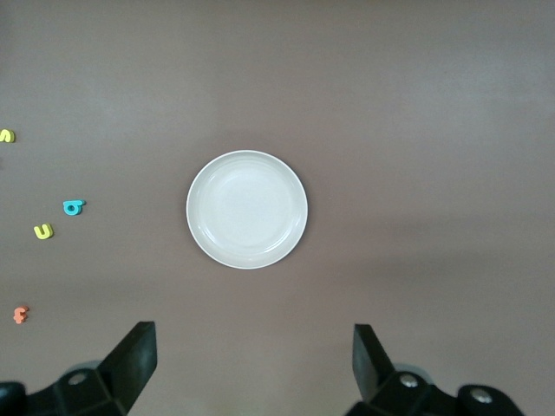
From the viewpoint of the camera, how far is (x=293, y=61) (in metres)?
0.536

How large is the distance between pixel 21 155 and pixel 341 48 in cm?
55.3

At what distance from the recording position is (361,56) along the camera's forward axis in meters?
0.537

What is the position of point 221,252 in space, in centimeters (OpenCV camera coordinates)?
(-9.9, 7.4, 57.5)

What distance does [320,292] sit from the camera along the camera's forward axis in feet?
1.978

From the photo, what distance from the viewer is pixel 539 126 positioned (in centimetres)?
56.2

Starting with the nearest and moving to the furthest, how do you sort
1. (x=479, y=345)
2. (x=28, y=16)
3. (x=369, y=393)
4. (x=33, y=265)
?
1. (x=369, y=393)
2. (x=28, y=16)
3. (x=33, y=265)
4. (x=479, y=345)

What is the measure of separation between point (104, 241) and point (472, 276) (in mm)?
657

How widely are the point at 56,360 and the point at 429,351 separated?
27.35 inches

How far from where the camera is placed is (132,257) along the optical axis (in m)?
0.587

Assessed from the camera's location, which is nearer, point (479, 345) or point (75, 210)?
point (75, 210)

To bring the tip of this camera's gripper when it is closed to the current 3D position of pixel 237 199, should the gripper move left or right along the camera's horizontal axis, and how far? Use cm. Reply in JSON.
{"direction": "left", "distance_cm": 6.1}

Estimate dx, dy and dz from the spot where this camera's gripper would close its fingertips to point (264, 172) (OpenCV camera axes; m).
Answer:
(-0.015, -0.122, 0.395)

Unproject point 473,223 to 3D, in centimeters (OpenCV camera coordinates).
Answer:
(34.2, 2.4, 58.7)

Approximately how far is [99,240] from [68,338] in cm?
20.0

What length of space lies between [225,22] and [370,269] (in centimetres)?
47.5

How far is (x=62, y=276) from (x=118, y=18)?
1.458 feet

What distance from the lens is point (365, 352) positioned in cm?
12.6

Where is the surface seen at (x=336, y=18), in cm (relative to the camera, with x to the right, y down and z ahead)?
(8.9, -30.2, 52.6)

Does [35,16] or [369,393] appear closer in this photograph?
[369,393]

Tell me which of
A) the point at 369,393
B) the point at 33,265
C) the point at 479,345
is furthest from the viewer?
the point at 479,345

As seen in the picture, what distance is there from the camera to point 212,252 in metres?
0.569

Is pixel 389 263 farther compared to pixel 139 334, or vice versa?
pixel 389 263

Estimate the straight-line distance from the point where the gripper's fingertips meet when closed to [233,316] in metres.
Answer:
0.471

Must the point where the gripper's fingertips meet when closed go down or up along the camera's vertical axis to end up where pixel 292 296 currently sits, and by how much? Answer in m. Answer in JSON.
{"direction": "down", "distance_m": 0.098}

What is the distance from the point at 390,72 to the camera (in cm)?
54.2

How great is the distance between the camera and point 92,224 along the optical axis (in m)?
0.574
